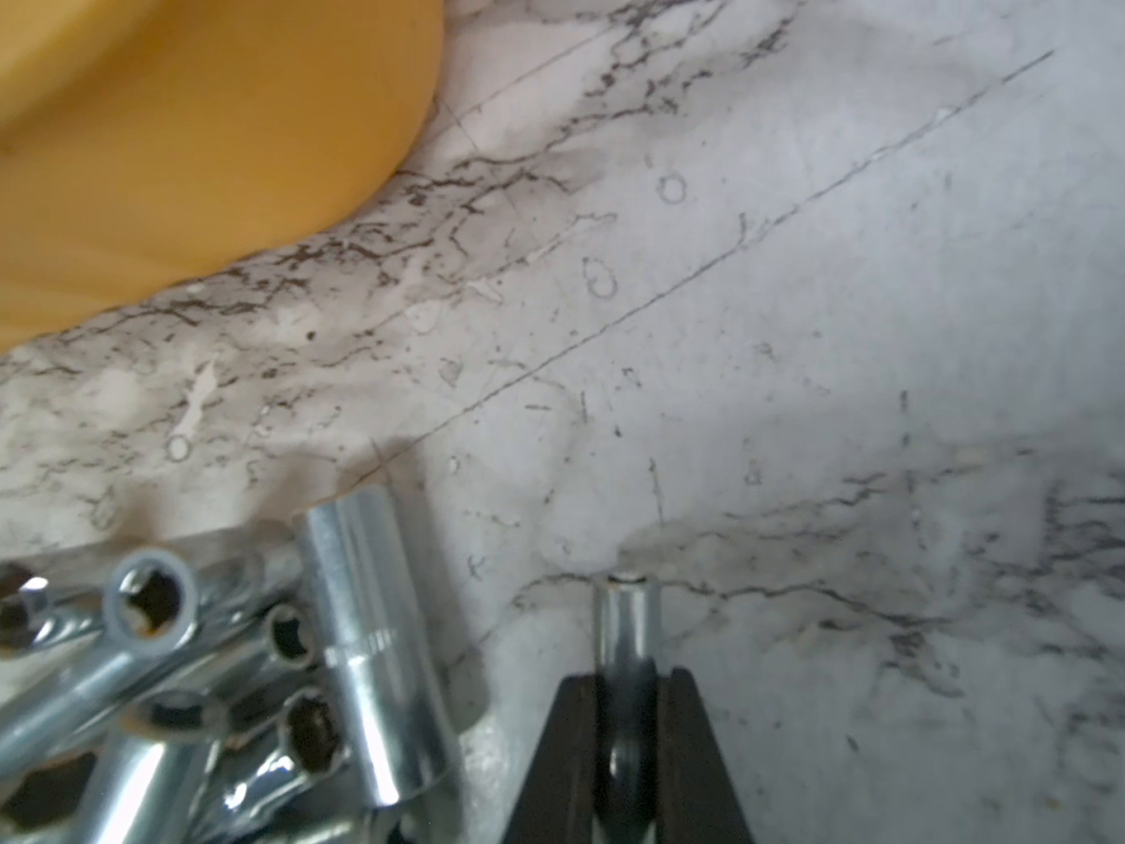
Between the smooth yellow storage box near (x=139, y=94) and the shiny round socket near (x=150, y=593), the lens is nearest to the smooth yellow storage box.
